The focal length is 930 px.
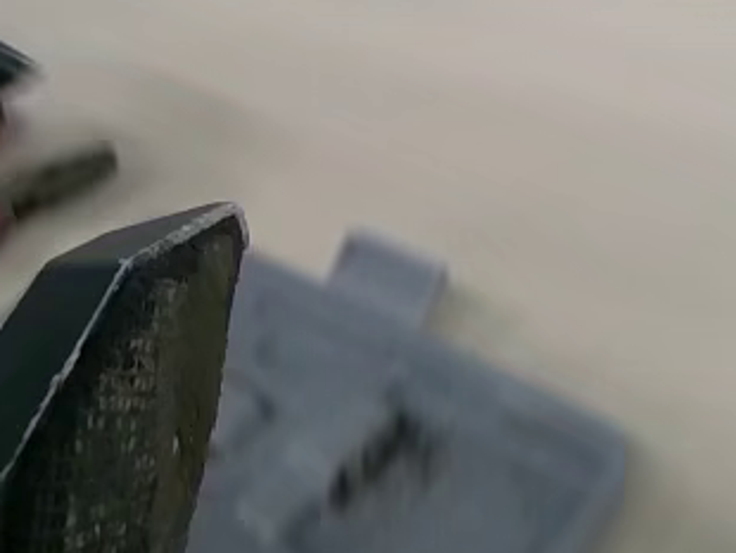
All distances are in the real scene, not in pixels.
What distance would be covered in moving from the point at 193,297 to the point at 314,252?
0.257 m

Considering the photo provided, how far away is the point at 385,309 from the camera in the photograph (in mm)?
305

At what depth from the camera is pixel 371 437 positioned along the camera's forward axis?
26.7 centimetres

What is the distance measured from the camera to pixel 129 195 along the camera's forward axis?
0.400 meters

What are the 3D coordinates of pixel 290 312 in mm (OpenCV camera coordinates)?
(-25, 11, 312)

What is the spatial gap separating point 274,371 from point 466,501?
77mm

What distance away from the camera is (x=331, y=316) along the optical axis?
0.306m

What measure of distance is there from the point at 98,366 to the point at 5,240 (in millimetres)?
338

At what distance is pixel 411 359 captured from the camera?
0.936ft

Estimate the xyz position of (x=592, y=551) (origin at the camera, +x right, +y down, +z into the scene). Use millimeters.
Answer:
(56, 68, 234)

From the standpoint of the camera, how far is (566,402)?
26.5 centimetres

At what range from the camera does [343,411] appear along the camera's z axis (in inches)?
10.88

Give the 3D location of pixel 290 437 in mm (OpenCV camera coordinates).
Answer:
(-22, 45, 272)

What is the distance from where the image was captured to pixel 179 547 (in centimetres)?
8.5

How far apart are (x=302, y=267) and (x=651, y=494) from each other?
0.491 ft

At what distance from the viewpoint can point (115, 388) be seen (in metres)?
0.072
